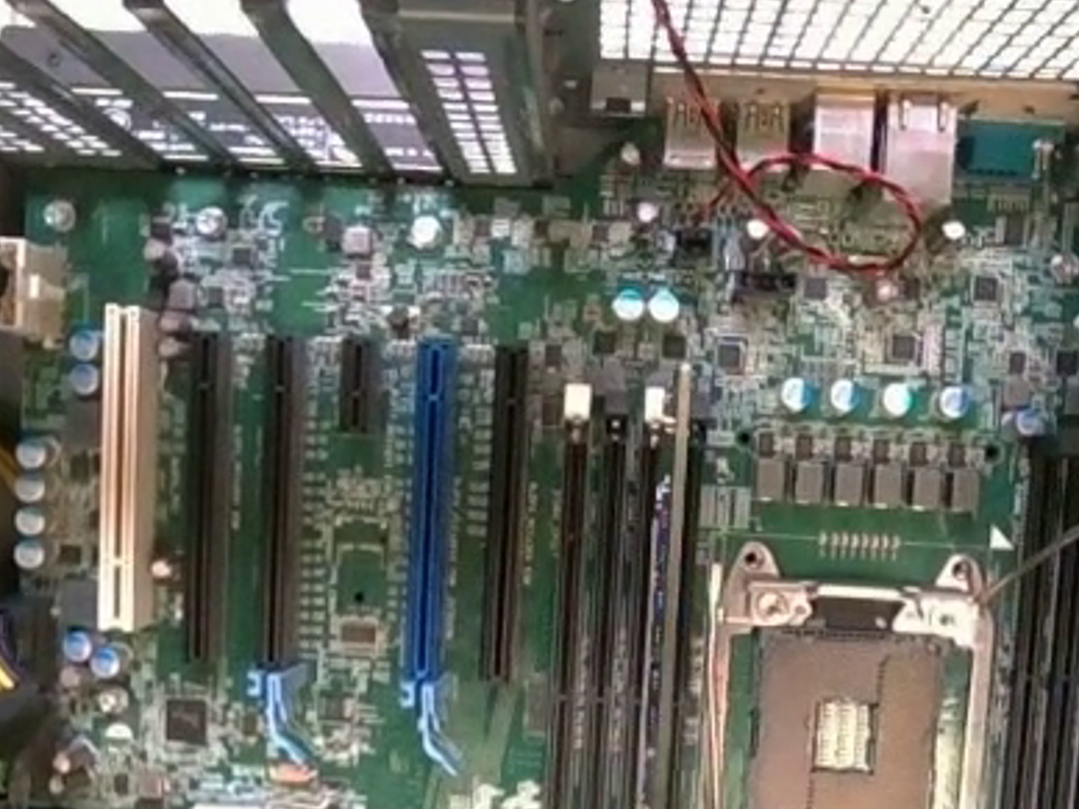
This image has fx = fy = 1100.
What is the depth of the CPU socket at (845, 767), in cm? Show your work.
True size ≈ 7.5 cm
Edges: (708, 759), (980, 775)
Size in pixels = √((980 - 708)² + (775 - 759)²) = 272 px
Distance from the camera = focal length · true size / size in pixels = 1100 · 7.5 / 272 = 30.3 cm
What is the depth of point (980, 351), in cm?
29.2
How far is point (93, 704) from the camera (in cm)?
30.7
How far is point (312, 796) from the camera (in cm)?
30.7
